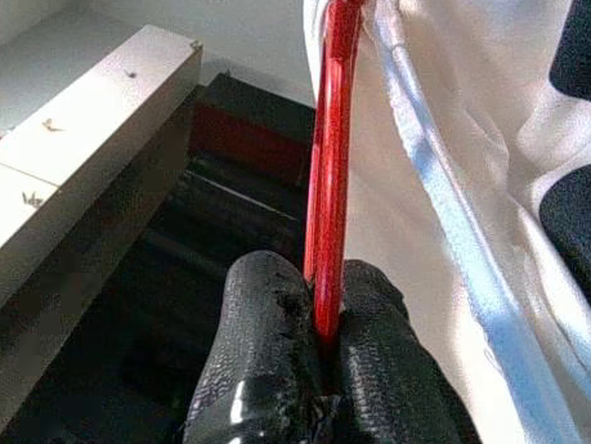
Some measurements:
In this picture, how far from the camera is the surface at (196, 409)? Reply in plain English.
I'd say 6.3 cm.
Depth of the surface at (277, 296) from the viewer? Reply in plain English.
Looks like 7.3 cm.
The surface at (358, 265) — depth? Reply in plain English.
Maybe 8.7 cm.
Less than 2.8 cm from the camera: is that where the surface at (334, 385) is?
no
